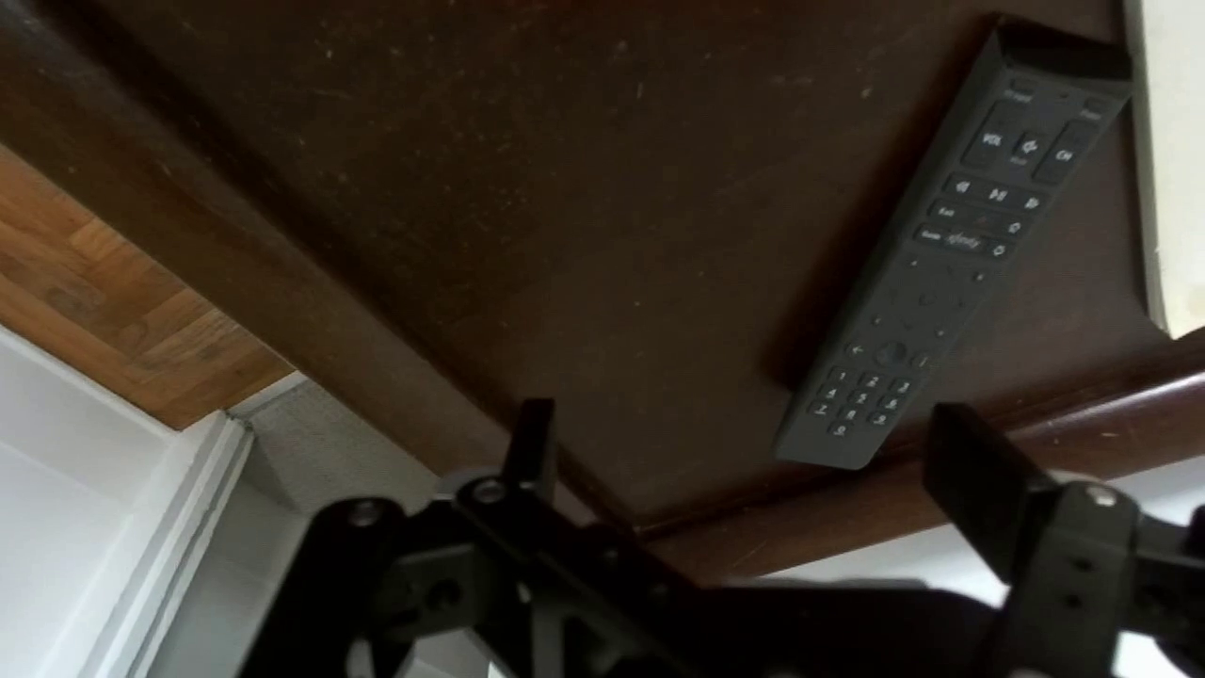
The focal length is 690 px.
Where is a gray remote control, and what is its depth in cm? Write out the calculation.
Location: (908, 283)
Opposite edges: (842, 468), (1075, 37)
Apparent size = √((1075 - 842)² + (468 - 37)²) = 490 px
True size ≈ 17.9 cm
Depth = focal length × true size / apparent size = 690 × 17.9 / 490 = 25.2 cm
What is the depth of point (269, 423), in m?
1.336
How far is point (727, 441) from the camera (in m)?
0.334
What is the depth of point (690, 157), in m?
0.231
